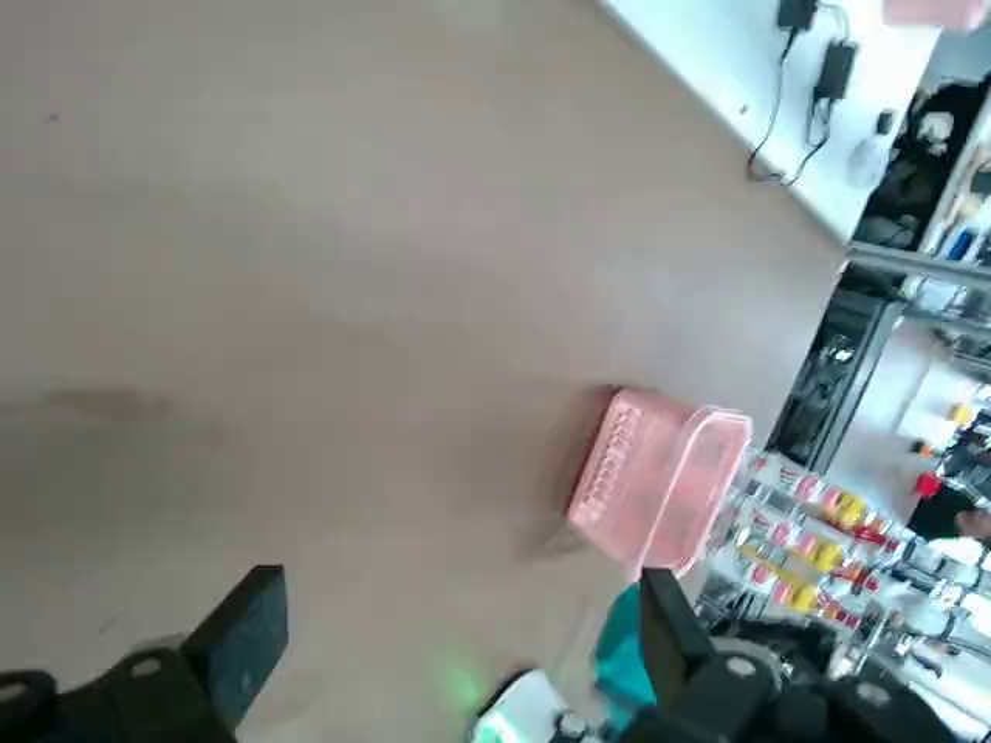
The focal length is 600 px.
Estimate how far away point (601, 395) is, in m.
0.882
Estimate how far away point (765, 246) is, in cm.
106.5
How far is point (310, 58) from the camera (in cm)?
45.1
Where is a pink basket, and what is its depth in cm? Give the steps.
Position in the image: (661, 463)
Endpoints: (619, 561), (686, 407)
Size in pixels = sqrt((686 - 619)**2 + (561 - 407)**2) = 168 px
Physical size ~ 23.8 cm
Depth = focal length * physical size / size in pixels = 600 * 23.8 / 168 = 85.0 cm
